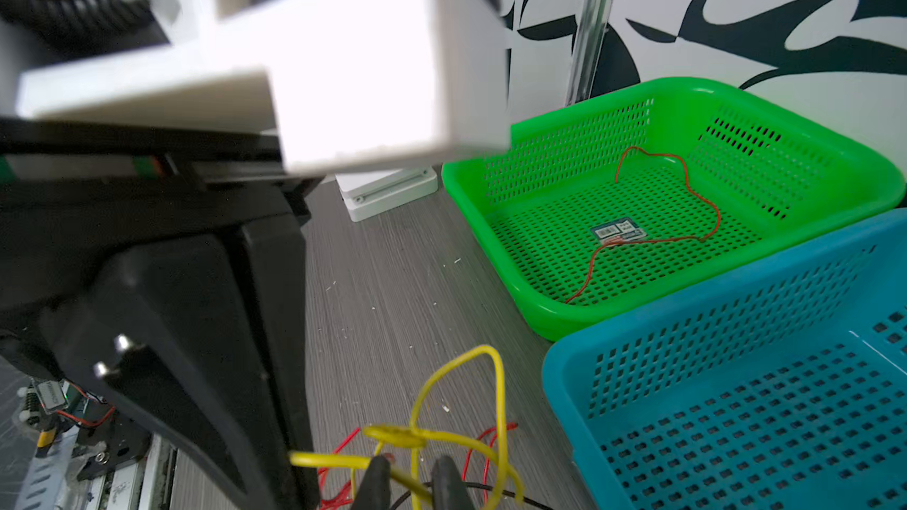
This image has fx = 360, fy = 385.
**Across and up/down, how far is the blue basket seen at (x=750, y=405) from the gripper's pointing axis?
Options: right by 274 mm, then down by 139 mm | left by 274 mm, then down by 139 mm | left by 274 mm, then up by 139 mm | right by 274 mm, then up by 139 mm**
right by 274 mm, then down by 139 mm

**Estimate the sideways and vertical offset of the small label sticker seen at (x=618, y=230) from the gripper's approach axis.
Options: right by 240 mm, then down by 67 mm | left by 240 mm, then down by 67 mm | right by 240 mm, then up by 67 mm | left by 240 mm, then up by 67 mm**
right by 240 mm, then down by 67 mm

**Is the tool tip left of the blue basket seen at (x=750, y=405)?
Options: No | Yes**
Yes

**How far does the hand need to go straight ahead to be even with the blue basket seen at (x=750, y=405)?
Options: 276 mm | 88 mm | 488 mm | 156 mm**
156 mm

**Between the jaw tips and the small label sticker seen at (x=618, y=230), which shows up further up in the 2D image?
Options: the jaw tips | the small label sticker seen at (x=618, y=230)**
the small label sticker seen at (x=618, y=230)

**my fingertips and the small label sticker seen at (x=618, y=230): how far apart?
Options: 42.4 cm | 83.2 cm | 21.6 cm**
42.4 cm

